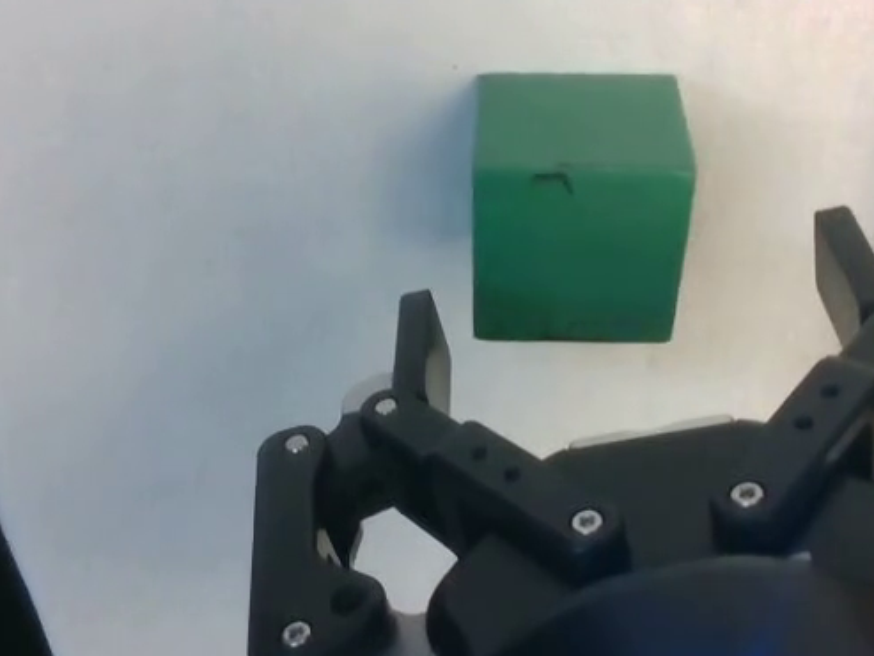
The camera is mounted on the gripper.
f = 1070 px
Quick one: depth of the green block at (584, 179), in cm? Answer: 24.0 centimetres
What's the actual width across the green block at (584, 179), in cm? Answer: 4.8 centimetres
